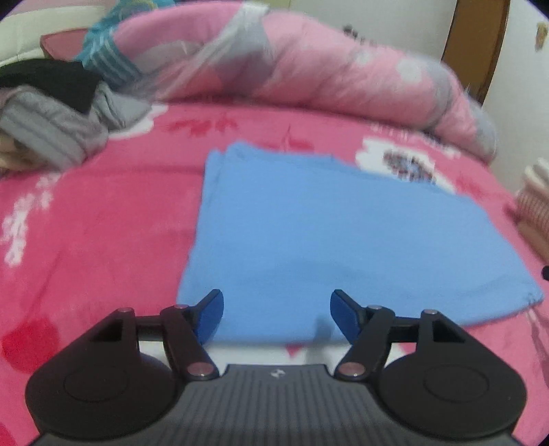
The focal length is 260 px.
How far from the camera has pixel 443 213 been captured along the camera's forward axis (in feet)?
1.114

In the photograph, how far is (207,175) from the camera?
0.925 feet

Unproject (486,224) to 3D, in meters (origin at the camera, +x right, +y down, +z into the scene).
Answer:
(0.389, -0.017, 0.354)

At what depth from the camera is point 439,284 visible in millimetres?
221

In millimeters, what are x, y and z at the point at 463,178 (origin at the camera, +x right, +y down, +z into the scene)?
(487, -143, 523)

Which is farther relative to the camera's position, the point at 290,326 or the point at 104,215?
the point at 104,215

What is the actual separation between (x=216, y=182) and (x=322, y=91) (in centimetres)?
41.1

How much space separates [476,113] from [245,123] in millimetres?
898

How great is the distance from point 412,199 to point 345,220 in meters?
0.159

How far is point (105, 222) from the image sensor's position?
203mm

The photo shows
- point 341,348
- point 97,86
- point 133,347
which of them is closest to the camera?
point 133,347

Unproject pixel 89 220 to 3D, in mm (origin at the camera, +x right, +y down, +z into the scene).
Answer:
(-182, -12, 200)

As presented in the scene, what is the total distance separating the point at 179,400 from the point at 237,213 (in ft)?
0.670

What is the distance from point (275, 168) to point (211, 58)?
1.098ft

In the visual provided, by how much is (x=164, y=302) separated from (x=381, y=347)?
0.145 m

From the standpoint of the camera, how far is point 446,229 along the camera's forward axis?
30.6cm

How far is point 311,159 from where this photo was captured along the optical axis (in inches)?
14.46

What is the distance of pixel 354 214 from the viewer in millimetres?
282

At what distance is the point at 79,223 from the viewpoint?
0.194 m

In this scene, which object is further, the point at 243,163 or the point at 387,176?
the point at 387,176

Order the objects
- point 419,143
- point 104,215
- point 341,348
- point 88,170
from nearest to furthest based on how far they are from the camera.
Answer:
point 341,348 → point 104,215 → point 88,170 → point 419,143

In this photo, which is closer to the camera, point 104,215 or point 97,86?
point 104,215

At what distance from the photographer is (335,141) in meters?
0.465
